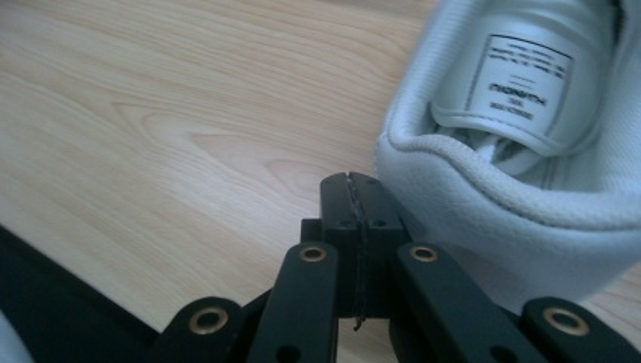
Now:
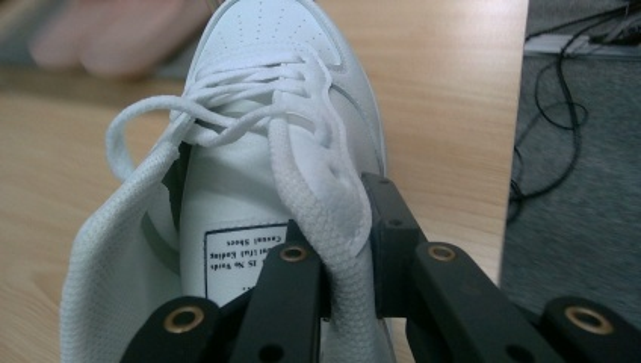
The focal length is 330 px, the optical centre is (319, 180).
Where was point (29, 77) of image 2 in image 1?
out of view
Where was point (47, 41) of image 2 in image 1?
out of view
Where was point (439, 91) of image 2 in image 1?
out of view
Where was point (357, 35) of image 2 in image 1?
out of view
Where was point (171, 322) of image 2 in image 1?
on the gripper
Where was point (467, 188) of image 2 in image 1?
out of view
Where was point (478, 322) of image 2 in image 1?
on the gripper
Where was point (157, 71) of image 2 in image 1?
out of view
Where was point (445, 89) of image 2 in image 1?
out of view
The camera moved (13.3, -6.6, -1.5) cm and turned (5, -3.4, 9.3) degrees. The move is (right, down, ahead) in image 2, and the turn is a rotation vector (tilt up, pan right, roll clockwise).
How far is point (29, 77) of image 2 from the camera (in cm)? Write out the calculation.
In image 1: out of view, so can't triangulate
Depth: about 39.6 cm
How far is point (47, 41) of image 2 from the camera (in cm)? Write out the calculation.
In image 1: out of view, so can't triangulate
Depth: about 35.4 cm
